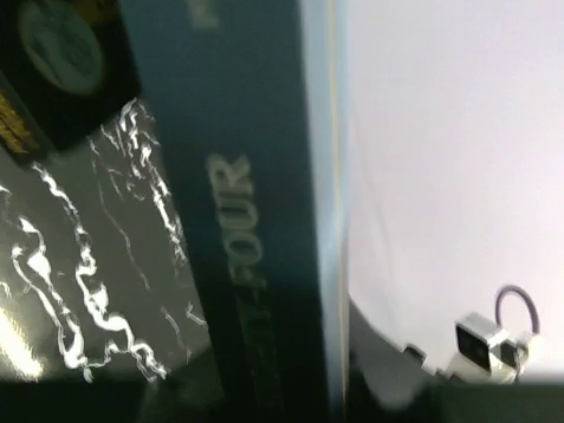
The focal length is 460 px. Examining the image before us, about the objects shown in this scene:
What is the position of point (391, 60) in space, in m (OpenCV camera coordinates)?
(0.149, -0.203, 0.623)

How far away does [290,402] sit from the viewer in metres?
0.068

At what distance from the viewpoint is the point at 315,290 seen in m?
0.057

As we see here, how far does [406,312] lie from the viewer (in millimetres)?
803

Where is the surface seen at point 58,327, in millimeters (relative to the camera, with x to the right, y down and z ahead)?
(-169, 89, 357)

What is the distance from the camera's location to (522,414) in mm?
31

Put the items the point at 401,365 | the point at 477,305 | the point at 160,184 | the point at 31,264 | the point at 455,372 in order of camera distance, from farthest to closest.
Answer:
the point at 477,305 → the point at 160,184 → the point at 455,372 → the point at 31,264 → the point at 401,365

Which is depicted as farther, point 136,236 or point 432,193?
point 432,193

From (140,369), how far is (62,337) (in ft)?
0.293

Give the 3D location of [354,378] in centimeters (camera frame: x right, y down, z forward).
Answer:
(1.1, 2.7, 7.1)

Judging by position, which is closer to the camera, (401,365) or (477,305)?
(401,365)

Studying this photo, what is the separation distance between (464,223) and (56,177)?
1.816ft

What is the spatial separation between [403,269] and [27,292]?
22.78 inches

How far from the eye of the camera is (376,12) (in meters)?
0.603

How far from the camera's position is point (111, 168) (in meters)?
0.425

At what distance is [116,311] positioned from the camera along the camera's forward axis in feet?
1.339

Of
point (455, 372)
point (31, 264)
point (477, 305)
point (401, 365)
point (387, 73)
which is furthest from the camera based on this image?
point (477, 305)

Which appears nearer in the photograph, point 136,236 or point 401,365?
point 401,365

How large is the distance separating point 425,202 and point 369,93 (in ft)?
0.608

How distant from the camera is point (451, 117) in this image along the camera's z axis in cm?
62.6

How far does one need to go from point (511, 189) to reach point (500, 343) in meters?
0.317

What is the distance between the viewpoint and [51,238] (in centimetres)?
36.3

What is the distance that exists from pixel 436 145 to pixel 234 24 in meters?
0.653
